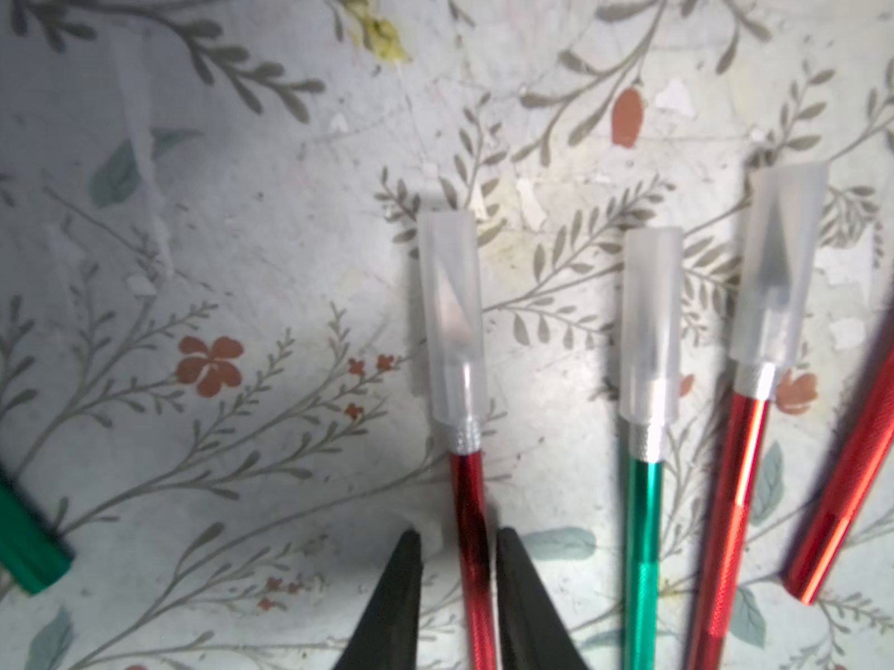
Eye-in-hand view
Input: Would a gripper starting at the right edge of the image have more or less risk of hitting the translucent protective cap seen at [770, 252] than one at the left edge?
Options: more | less
Output: more
Input: From the camera's angle, does the translucent protective cap seen at [770, 252] head right if it's pushed at the whitish protective cap seen at [450, 378]?
Options: yes | no
Output: no
